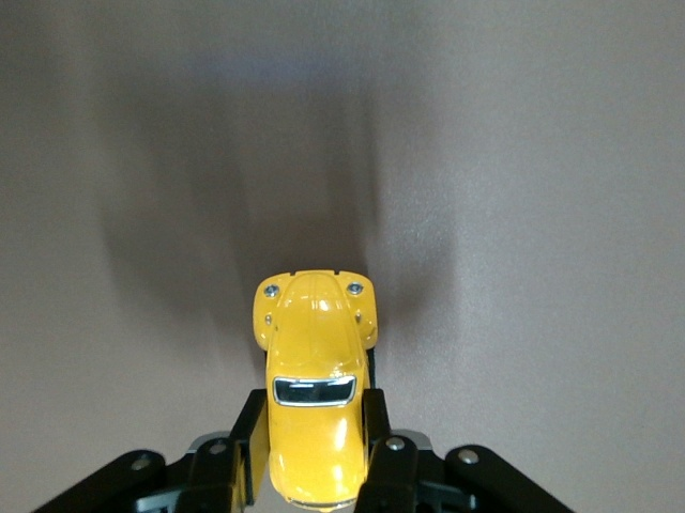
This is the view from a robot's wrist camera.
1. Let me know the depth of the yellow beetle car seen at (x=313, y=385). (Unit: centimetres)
13.1 centimetres
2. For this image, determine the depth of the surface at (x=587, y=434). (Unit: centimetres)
17.5 centimetres
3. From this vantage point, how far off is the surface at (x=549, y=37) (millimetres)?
139 millimetres
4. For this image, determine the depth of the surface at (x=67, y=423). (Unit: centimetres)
18.4 centimetres
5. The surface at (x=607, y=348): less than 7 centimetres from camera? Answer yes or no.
No
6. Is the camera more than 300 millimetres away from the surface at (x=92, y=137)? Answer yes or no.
No
